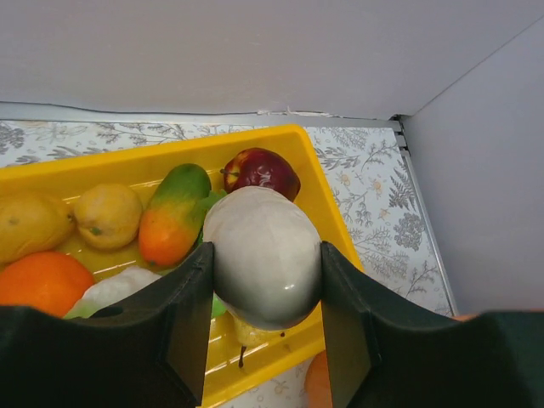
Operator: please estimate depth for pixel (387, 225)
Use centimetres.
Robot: Estimated at 49.5 cm.
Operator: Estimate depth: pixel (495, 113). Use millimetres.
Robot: Somewhere near 467 mm.
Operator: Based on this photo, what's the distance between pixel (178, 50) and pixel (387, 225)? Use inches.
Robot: The distance is about 14.2 in.
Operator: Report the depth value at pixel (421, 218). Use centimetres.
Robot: 52.9 cm, roughly.
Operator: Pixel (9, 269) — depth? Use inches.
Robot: About 10.1 in.
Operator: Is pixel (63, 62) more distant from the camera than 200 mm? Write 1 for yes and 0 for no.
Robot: 1
